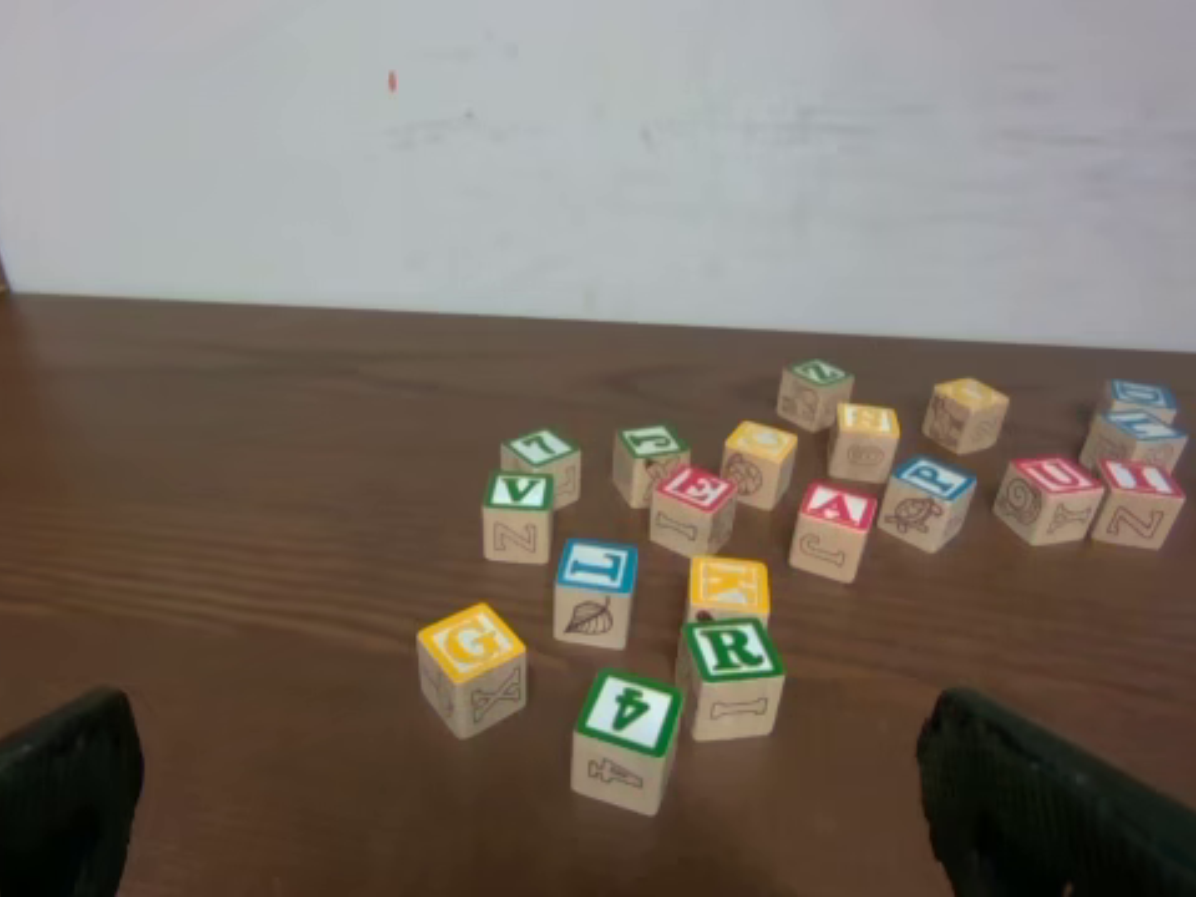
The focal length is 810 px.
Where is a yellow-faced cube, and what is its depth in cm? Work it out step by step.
Position in the image: (970, 407)
Edge pixels: (929, 398), (998, 433)
Size in pixels = sqrt((998 - 929)**2 + (433 - 398)**2) = 77 px
Real size ~ 4.1 cm
Distance = focal length * real size / size in pixels = 810 * 4.1 / 77 = 43.1 cm
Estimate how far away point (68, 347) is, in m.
0.586
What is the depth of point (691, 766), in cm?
28.2
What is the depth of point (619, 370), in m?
0.545
